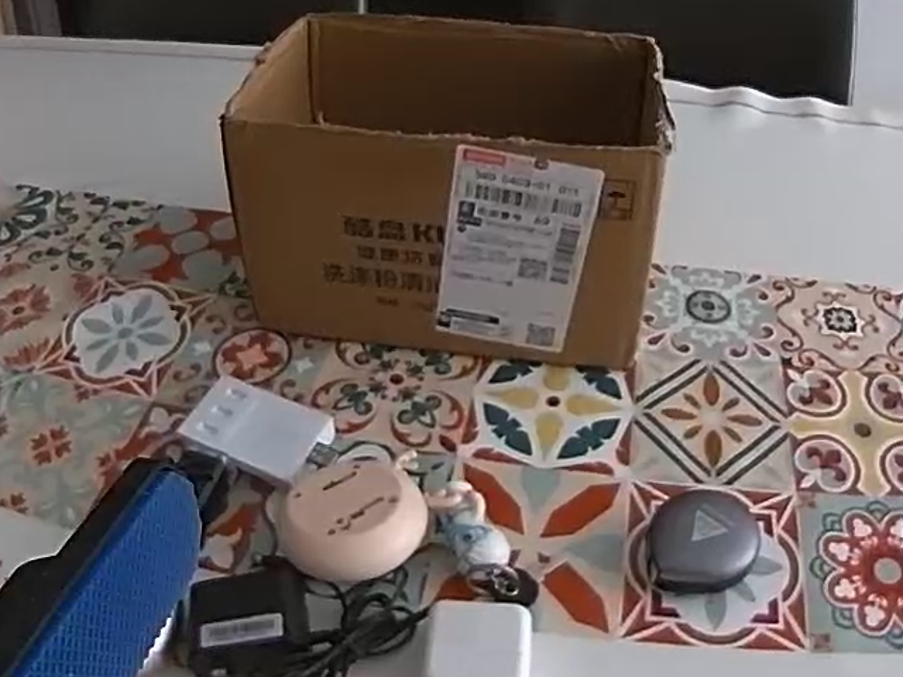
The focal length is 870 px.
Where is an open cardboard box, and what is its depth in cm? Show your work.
Position in the image: (456, 186)
Endpoints: (226, 162), (659, 205)
Apparent size = sqrt((659 - 226)**2 + (205 - 162)**2) = 435 px
Actual size ~ 23.4 cm
Depth = focal length * actual size / apparent size = 870 * 23.4 / 435 = 46.8 cm
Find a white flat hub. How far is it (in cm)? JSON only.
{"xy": [258, 429], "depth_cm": 43.8}
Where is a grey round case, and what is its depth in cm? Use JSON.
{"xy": [703, 539], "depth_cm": 38.6}
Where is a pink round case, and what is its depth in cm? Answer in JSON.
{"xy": [353, 518], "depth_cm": 37.4}
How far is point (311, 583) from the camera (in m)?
0.380
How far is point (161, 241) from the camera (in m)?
0.596
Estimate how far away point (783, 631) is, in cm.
37.1
